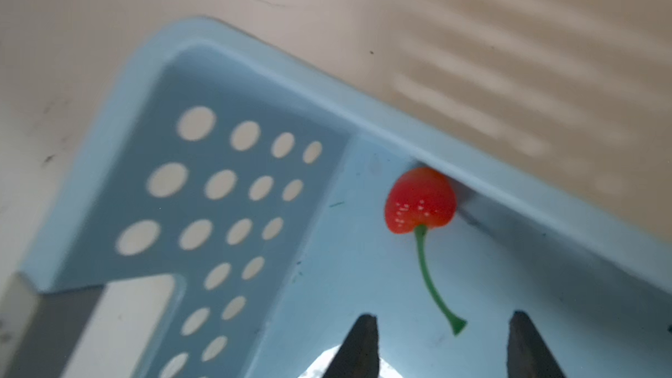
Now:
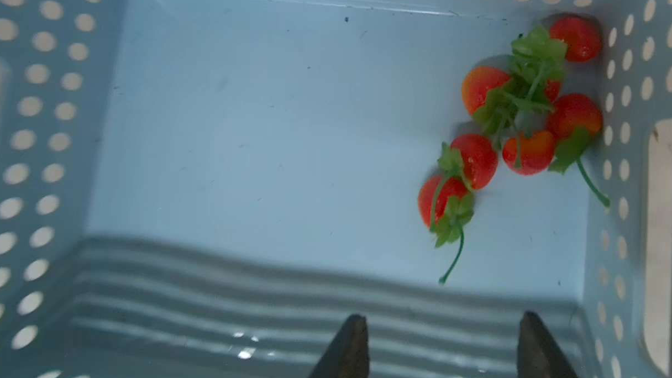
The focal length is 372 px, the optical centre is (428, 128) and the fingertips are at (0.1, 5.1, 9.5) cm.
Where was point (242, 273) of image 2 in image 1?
out of view
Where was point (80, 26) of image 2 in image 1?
[286, 196]
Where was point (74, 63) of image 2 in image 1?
[263, 244]
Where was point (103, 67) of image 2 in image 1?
[292, 239]
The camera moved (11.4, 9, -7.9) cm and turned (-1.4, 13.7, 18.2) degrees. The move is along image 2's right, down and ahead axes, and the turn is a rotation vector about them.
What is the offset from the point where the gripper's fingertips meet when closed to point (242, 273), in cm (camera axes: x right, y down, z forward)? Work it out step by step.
In image 1: out of view, so can't triangulate
Depth ≈ 20.4 cm
Right of the camera ≈ -10.2 cm
Down from the camera ≈ 7.5 cm
Offset = (right, down, depth) - fingertips = (-10.2, 7.5, 20.4) - (0.1, 5.1, 9.5) = (-10.3, 2.4, 10.9) cm
If I closed now, would that point be between the fingertips? no
